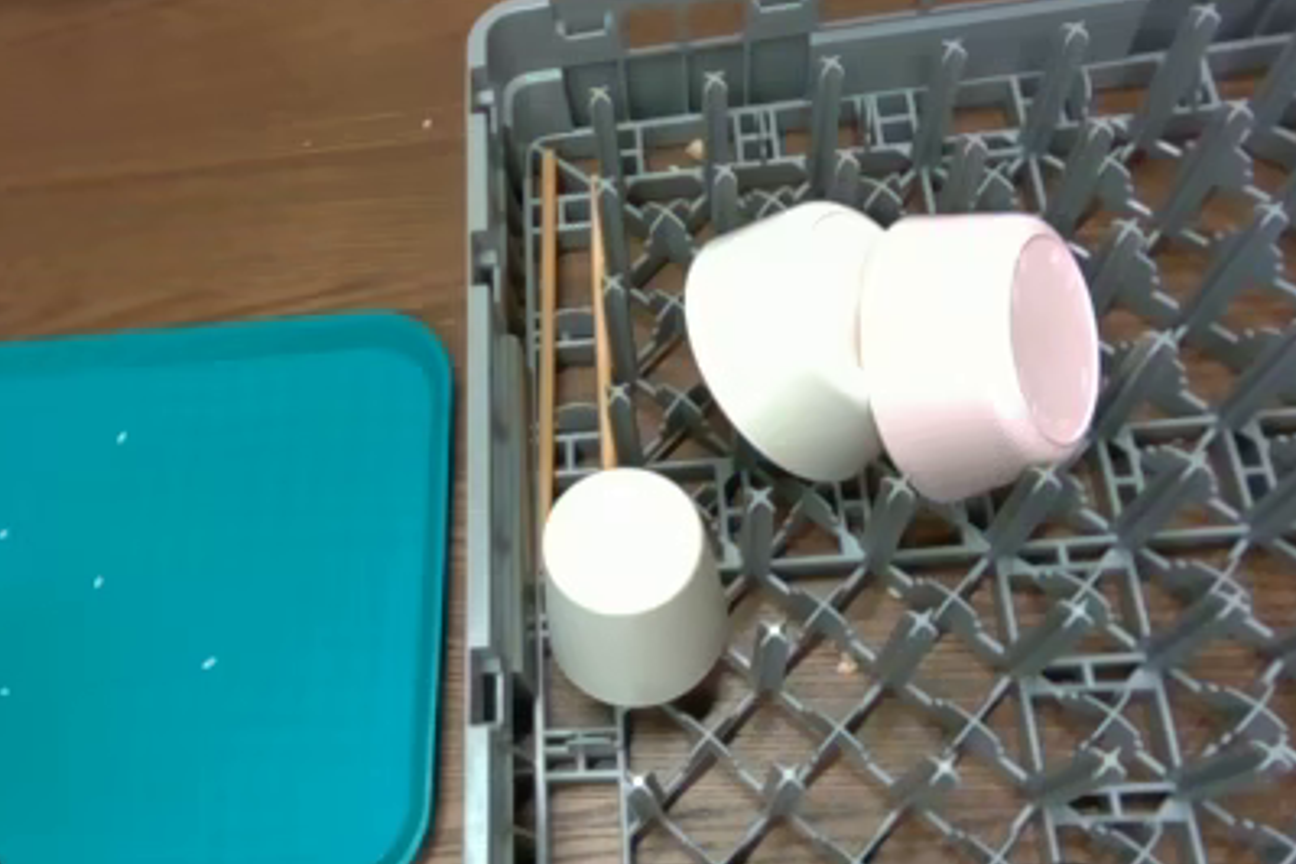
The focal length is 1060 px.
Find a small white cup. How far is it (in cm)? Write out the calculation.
Location: (638, 599)
Edges: (548, 597), (716, 576)
Apparent size = sqrt((716 - 548)^2 + (597 - 576)^2) = 169 px
True size: about 6.0 cm
Distance = focal length * true size / apparent size = 1060 * 6.0 / 169 = 37.6 cm
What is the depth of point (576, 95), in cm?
55.6
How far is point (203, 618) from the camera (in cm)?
52.8
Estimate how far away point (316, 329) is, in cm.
57.1
